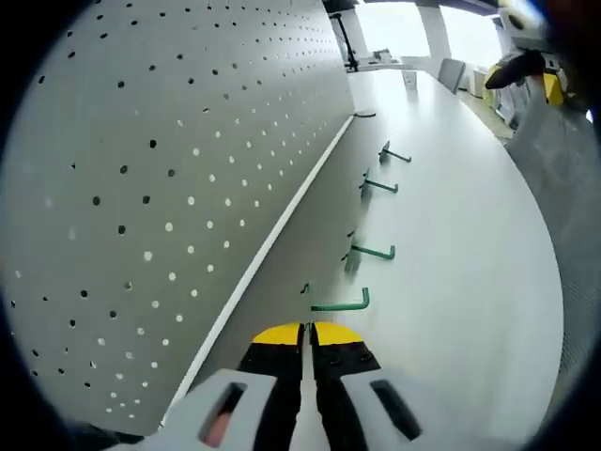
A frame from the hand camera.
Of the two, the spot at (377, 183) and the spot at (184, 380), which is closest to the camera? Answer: The spot at (184, 380).
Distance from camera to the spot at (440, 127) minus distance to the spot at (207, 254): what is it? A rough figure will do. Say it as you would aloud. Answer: Six inches.
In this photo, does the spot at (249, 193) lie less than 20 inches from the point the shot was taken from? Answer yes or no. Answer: Yes.
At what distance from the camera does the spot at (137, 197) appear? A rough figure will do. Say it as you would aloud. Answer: Four inches.
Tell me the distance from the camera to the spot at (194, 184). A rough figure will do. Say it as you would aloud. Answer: Five inches.
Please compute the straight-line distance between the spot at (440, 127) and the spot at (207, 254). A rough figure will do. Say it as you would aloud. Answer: Eighteen inches.
